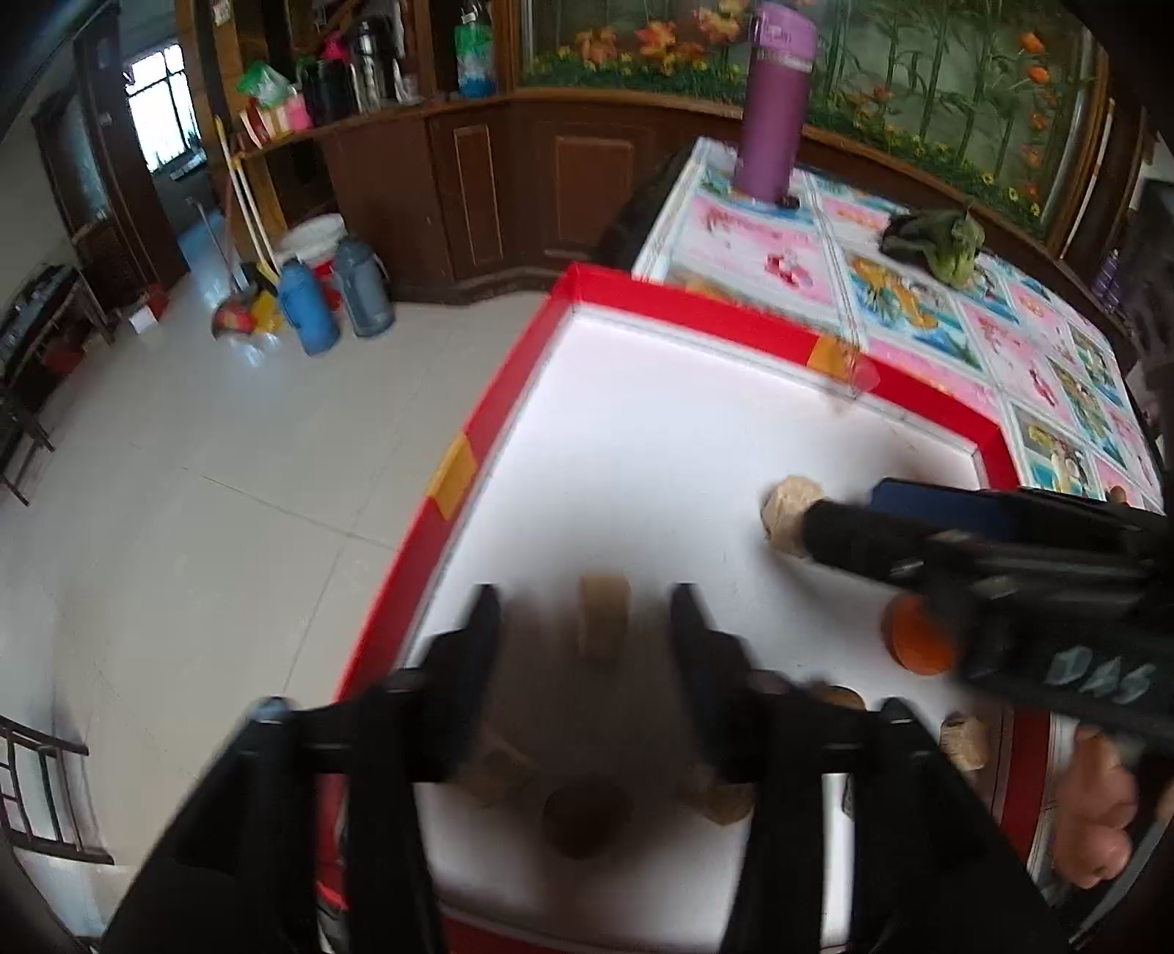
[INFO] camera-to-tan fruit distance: 12 centimetres.
